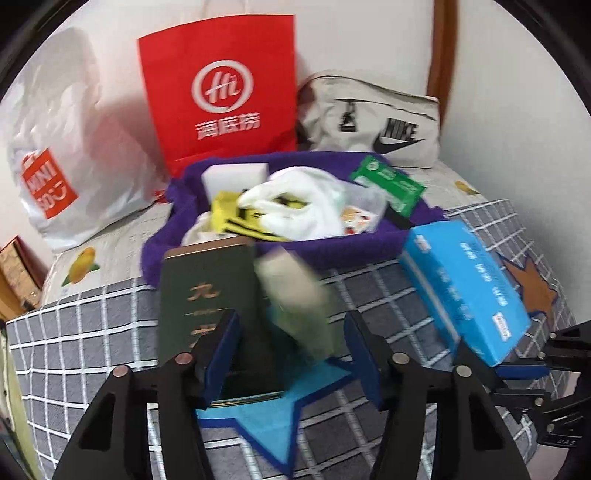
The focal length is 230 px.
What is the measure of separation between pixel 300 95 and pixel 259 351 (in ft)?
1.442

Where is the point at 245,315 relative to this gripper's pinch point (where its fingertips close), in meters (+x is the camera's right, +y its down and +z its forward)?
(-0.028, 0.002, 0.005)

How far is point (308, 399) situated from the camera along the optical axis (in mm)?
152

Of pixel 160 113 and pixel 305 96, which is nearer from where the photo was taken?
pixel 160 113

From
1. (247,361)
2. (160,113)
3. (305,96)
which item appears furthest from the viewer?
(305,96)

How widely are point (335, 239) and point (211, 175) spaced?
17.7 cm

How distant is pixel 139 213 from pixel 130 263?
0.107 metres

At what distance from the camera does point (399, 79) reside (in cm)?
42.4

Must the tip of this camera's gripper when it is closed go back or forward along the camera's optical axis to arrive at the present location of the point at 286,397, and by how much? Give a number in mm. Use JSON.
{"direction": "forward", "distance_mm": 23}

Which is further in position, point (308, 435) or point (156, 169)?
point (156, 169)

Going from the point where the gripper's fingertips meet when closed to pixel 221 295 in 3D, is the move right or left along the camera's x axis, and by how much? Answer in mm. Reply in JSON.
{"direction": "left", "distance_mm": 46}

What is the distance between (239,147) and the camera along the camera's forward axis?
33.1cm

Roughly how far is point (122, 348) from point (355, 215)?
30.5 centimetres

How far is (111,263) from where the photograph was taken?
0.770ft

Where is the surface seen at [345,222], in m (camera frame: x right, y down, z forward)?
(0.065, -0.041, 0.266)

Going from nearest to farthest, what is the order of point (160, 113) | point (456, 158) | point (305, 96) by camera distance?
point (160, 113), point (305, 96), point (456, 158)

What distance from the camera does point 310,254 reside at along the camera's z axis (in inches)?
8.41

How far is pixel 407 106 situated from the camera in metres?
0.345

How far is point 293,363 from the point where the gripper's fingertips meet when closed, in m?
0.067

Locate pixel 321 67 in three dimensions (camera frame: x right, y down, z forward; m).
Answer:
(0.065, -0.411, 0.364)

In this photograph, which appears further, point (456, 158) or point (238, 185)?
point (456, 158)

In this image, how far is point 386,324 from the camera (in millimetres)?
195

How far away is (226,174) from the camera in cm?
26.2

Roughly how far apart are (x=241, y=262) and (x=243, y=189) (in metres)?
0.140

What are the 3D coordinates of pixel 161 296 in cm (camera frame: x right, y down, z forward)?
(-9.3, 2.9, 14.2)

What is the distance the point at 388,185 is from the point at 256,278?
0.856ft

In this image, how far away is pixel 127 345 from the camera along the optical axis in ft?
0.533
